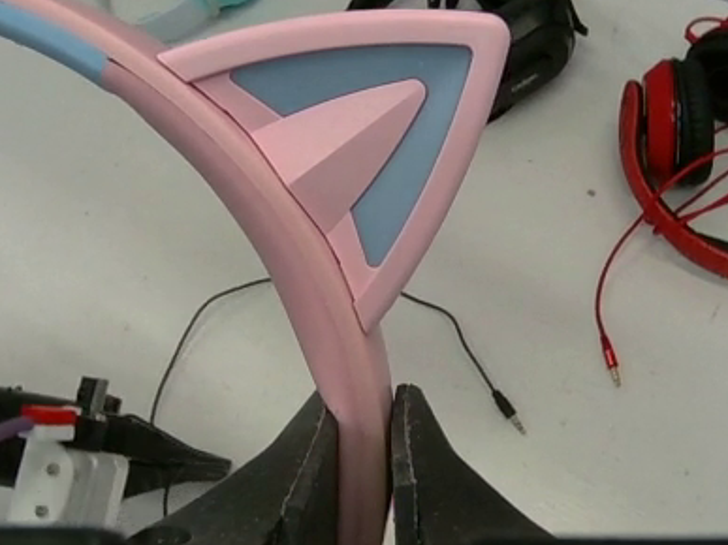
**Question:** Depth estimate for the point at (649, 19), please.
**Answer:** approximately 62 centimeters

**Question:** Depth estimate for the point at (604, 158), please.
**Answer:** approximately 56 centimeters

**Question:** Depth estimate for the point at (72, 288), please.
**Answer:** approximately 62 centimeters

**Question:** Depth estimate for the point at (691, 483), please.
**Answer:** approximately 44 centimeters

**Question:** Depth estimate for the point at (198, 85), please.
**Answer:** approximately 11 centimeters

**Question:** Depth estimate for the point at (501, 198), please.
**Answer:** approximately 57 centimeters

